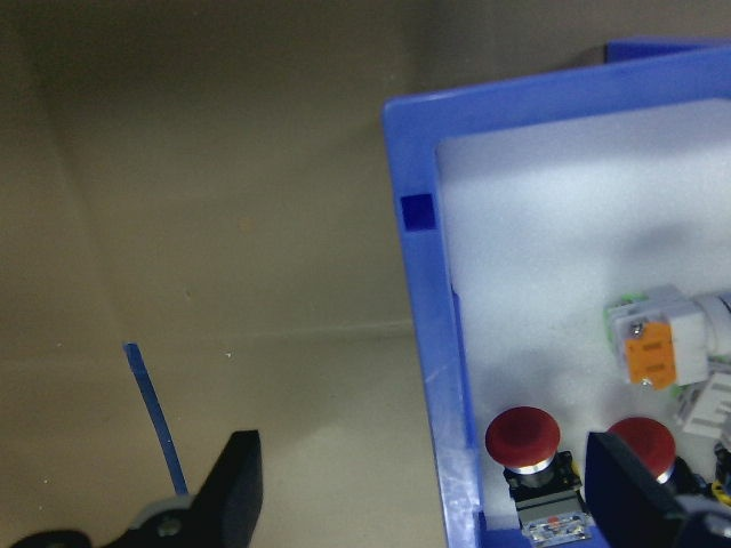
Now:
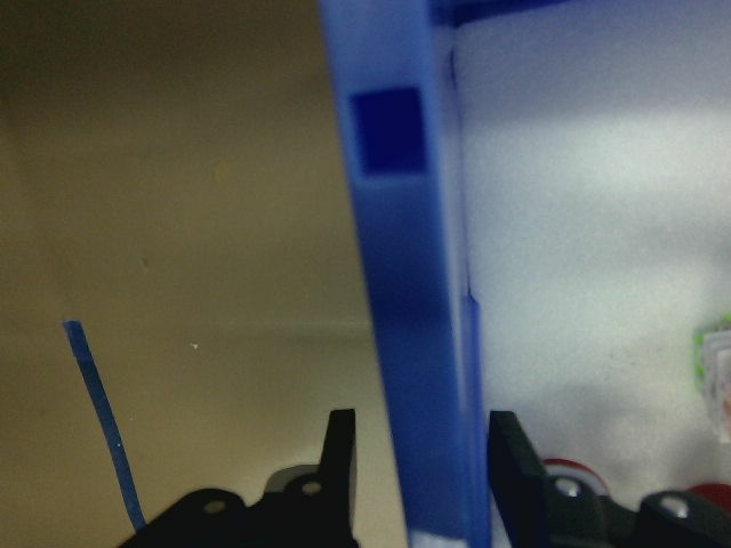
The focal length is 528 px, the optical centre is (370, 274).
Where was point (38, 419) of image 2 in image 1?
[101, 425]
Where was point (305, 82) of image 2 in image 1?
[305, 153]
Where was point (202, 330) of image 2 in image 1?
[234, 342]
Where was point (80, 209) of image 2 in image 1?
[136, 255]
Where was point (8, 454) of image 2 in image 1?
[75, 458]
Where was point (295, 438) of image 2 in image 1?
[312, 423]
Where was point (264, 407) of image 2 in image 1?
[286, 399]
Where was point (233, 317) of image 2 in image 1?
[258, 330]
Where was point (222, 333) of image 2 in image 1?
[250, 343]
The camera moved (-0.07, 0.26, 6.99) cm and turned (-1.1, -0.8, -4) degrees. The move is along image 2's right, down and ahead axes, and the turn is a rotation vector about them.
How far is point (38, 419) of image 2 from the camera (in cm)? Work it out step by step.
In image 1: (101, 425)
Lens distortion: small
With the camera's turn undone = (101, 425) rotated by (1.1, 0.8, 4) degrees = (102, 394)
Shift in x = 102 − 38 = 64 px
Pixels from centre = 102 − 370 = -268 px
Depth = (focal length × move right − pixels from centre × move ahead) ÷ shift = (528 × (-0.07) − (-268) × 6.99) ÷ 64 = (-36.96 − (-1873.32)) ÷ 64 = 1836.36 ÷ 64 = 28.7 cm
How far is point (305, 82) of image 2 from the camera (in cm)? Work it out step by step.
In image 1: (305, 153)
Lens distortion: small
With the camera's turn undone = (305, 153) rotated by (1.1, 0.8, 4) degrees = (321, 138)
Shift in y = 138 − 82 = 56 px
Pixels from centre = 138 − 274 = -136 px
Depth = (focal length × move down − pixels from centre × move ahead) ÷ shift = (528 × 0.26 − (-136) × 6.99) ÷ 56 = (137.28 − (-950.64)) ÷ 56 = 1087.92 ÷ 56 = 19.4 cm
